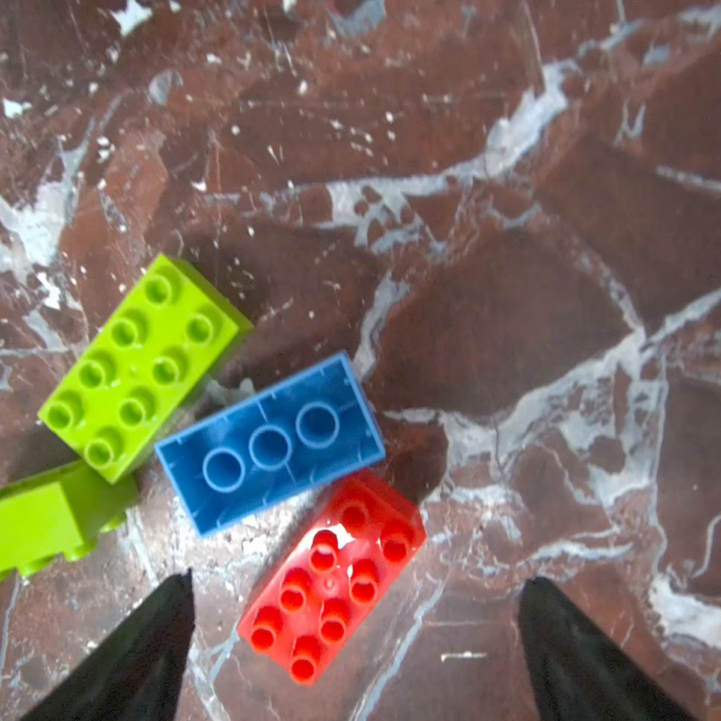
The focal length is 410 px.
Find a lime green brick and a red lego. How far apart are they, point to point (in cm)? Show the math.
Lime green brick: at (171, 331), depth ~ 12.5 cm
Red lego: at (324, 589), depth ~ 13.2 cm
Gap in the image plane ~ 9.0 cm
Depth gap = 13.2 - 12.5 = 0.7 cm
Distance = sqrt(gap in the image plane**2 + depth gap**2) = sqrt(9.0**2 + 0.7**2) = 9.0 cm
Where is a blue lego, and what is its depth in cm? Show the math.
Position in the image: (300, 434)
Edge pixels: (177, 491), (366, 403)
Size in pixels = sqrt((366 - 177)**2 + (491 - 403)**2) = 208 px
Actual size ~ 6.4 cm
Depth = focal length * actual size / size in pixels = 410 * 6.4 / 208 = 12.6 cm
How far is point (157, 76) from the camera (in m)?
0.14
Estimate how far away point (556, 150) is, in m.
0.13
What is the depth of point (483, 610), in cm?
15.1
